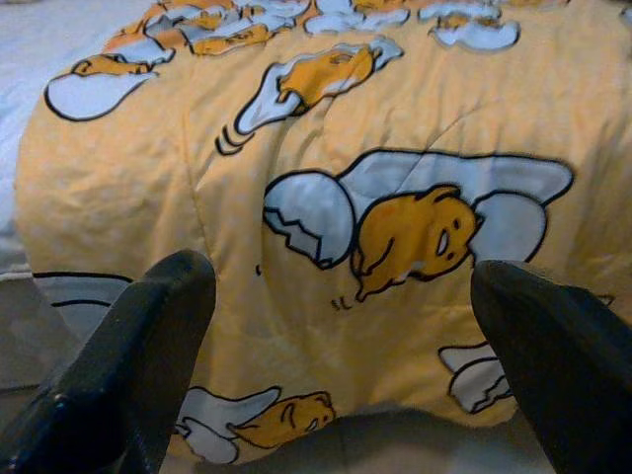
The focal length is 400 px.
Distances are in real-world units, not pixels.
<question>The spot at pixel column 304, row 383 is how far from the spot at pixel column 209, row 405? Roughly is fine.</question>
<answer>13 centimetres.</answer>
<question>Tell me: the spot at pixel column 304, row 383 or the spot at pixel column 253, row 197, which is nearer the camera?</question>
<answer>The spot at pixel column 253, row 197.</answer>
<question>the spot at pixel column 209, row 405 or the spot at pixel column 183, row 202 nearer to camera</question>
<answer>The spot at pixel column 183, row 202.</answer>
